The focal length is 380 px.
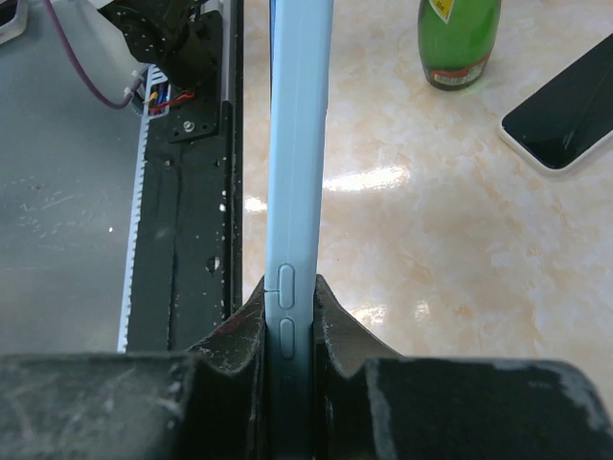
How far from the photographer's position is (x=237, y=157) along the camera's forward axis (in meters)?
0.444

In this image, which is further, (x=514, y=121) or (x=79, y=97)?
(x=79, y=97)

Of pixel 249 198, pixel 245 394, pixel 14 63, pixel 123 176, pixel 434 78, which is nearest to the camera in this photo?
pixel 245 394

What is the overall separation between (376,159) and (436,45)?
4.53 inches

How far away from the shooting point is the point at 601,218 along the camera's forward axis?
310 mm

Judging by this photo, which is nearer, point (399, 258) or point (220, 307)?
point (399, 258)

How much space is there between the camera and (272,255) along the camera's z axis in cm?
8.9

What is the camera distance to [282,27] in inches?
3.05

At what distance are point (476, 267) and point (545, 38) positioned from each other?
0.807ft

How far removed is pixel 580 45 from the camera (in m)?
0.358

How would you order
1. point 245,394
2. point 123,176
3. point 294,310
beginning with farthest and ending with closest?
point 123,176 → point 294,310 → point 245,394

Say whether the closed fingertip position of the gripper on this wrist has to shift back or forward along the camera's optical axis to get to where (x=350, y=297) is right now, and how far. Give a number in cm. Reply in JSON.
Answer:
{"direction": "forward", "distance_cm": 20.4}

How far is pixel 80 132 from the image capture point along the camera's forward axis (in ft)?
1.741

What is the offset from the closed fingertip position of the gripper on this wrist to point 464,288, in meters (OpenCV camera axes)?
(0.141, 0.028, 0.176)

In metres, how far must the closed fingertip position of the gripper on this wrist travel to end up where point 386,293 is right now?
0.213

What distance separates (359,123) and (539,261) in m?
0.220

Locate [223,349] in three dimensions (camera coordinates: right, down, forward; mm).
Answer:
(-18, 25, 80)

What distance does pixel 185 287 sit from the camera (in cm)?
40.6

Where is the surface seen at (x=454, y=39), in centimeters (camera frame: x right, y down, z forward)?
(12.7, -16.5, 31.8)

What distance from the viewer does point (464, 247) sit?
33.6 cm

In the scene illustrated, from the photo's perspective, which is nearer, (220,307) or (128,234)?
(220,307)

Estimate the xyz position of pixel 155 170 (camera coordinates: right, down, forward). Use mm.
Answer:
(-188, -79, 466)

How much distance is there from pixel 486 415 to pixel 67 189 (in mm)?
586

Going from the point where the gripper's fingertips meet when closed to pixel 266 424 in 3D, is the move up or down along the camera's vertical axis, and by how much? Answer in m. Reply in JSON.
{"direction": "down", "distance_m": 0.027}

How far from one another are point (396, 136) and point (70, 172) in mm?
435

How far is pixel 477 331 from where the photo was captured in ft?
1.026

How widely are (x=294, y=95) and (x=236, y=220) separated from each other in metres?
0.345
